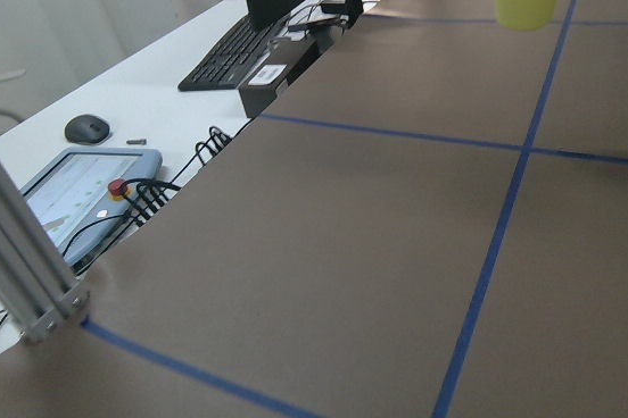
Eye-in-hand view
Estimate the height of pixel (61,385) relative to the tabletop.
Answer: Its height is 0 inches.
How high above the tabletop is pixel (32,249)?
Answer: It's 4 inches up.
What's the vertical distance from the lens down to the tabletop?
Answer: It's 16 inches up.
